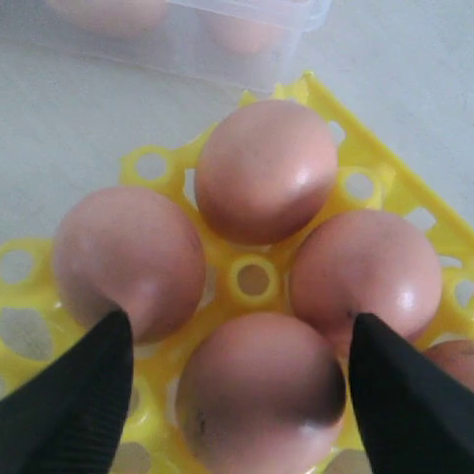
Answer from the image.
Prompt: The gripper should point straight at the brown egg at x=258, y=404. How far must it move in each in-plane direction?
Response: Right by 0.2 centimetres / down by 0.3 centimetres.

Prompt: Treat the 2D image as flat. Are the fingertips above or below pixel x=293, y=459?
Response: Above.

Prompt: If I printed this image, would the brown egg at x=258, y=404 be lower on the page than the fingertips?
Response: Yes.

